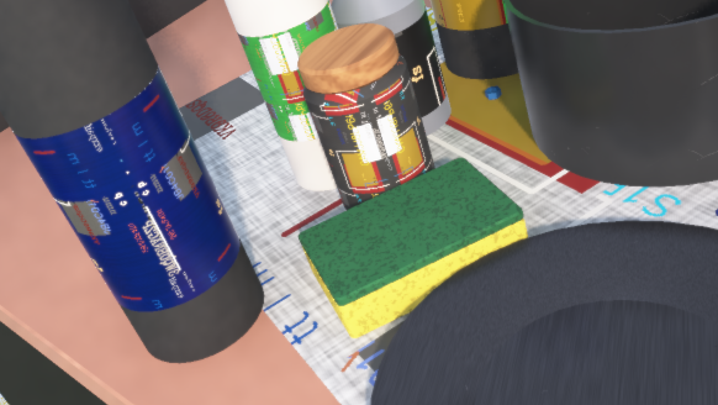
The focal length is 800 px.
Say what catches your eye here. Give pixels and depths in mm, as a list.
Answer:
- jar (364, 111): 440 mm
- plate (628, 388): 341 mm
- pot (686, 72): 399 mm
- sponge (408, 242): 417 mm

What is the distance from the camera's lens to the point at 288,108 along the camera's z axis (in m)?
0.502

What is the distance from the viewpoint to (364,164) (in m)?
0.460

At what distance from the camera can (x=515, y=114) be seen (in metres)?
0.546

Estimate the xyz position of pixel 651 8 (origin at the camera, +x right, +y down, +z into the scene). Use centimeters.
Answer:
(19.5, -13.0, 55.0)

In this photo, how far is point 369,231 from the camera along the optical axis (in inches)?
17.11

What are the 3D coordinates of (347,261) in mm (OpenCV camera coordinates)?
(-6, 31, 419)

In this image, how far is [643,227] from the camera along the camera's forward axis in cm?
40.0

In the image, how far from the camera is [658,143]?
1.404ft

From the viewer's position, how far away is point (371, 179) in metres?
0.465

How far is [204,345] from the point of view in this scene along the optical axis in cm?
43.0
